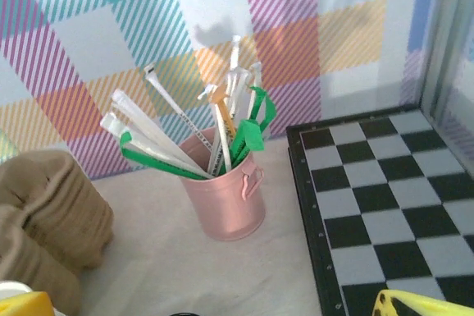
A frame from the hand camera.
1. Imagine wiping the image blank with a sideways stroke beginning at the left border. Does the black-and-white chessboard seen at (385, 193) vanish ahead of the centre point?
no
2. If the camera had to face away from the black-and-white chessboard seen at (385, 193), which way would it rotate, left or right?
left
